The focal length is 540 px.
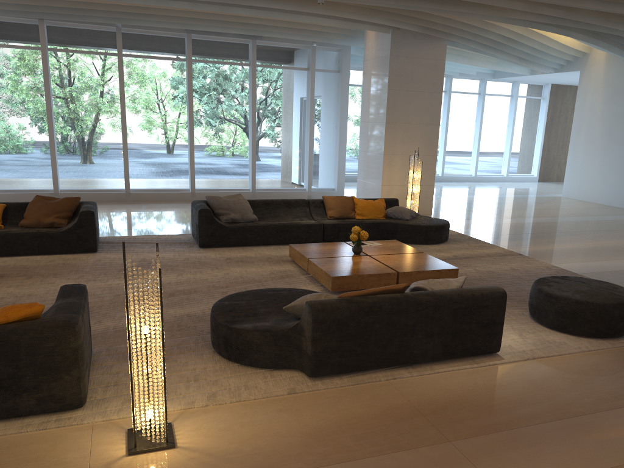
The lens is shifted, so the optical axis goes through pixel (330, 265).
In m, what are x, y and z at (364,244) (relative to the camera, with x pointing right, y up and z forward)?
(0.46, 0.28, 7.33)

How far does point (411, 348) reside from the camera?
13.5 ft

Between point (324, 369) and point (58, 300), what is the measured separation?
1893 mm

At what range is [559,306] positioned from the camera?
16.3ft

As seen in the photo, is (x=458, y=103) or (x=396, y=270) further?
(x=458, y=103)

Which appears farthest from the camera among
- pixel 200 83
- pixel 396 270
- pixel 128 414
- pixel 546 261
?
pixel 200 83

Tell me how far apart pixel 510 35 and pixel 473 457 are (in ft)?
35.8

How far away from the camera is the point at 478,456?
3.10m

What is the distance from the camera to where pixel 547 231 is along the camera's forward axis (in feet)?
33.7

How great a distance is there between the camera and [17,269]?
635 cm

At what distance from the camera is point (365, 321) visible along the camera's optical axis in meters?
3.91

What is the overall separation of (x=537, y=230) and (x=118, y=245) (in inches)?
292

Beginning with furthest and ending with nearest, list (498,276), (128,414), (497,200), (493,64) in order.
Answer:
1. (493,64)
2. (497,200)
3. (498,276)
4. (128,414)

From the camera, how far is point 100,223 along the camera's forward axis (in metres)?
9.27

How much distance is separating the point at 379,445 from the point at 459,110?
56.3 ft

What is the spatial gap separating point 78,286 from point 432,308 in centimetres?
263

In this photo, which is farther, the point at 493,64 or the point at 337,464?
the point at 493,64

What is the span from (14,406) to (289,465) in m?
1.70

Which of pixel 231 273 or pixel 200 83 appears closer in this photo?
pixel 231 273

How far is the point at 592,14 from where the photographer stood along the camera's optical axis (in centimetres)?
837

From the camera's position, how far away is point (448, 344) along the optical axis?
4228 mm

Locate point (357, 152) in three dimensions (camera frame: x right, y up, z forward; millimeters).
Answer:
(871, 3675, 17647)

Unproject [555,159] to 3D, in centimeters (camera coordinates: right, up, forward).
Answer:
(843, 397, 2027)
